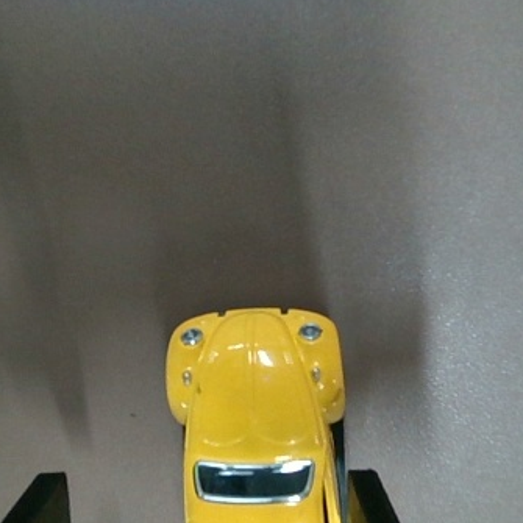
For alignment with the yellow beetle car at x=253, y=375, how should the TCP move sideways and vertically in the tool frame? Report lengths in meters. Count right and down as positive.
0.012, -0.037

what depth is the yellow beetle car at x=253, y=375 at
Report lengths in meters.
0.141

